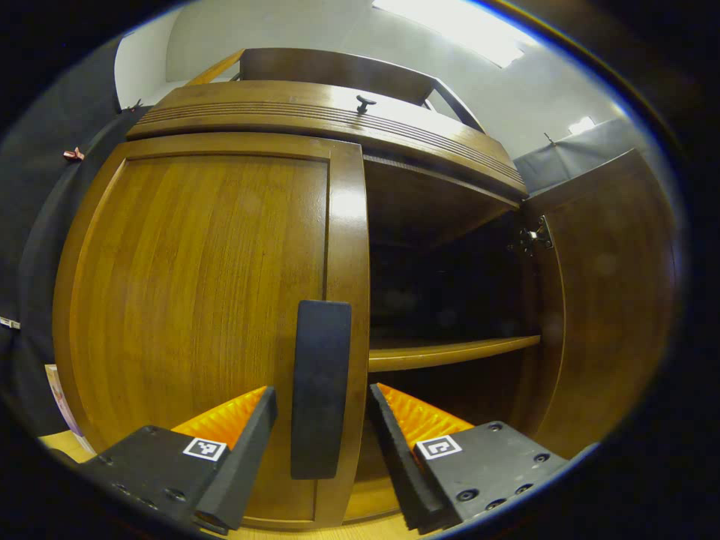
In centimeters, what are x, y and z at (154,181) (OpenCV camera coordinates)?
(-17.6, -9.3, 13.9)

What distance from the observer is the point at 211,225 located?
151 millimetres

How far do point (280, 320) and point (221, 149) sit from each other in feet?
0.598

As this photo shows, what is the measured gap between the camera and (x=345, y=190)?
196 mm

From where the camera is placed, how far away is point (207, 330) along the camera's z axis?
0.133 m

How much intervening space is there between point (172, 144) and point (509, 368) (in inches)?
21.78

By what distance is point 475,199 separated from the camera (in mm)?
309

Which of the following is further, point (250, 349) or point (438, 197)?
point (438, 197)

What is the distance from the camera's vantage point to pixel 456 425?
0.078m

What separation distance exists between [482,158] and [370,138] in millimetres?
192

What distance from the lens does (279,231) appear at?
0.168 metres

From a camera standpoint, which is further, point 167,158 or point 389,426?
point 167,158

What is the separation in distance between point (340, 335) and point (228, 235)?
0.114m

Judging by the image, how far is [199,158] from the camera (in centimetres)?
16.0

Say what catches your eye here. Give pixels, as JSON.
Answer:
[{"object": "shelf", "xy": [449, 351]}]

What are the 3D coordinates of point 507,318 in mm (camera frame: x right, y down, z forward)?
(244, 86, 332)

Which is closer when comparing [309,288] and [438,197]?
[309,288]

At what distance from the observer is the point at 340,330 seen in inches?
5.08
